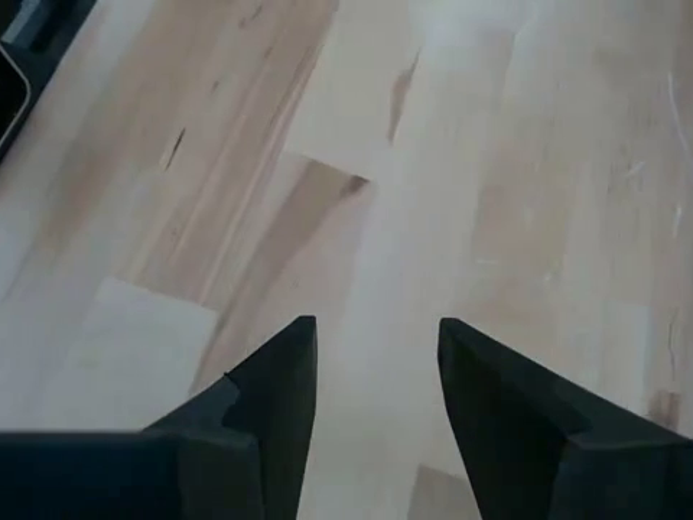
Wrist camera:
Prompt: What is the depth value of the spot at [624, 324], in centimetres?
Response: Around 20.7 centimetres

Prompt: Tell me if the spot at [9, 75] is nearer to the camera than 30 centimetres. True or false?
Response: True

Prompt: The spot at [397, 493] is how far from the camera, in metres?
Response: Around 0.170 metres

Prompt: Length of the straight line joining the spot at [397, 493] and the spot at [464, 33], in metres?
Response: Around 0.210 metres

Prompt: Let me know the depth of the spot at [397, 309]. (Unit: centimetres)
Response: Around 18.9 centimetres

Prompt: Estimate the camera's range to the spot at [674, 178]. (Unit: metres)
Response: Around 0.234 metres

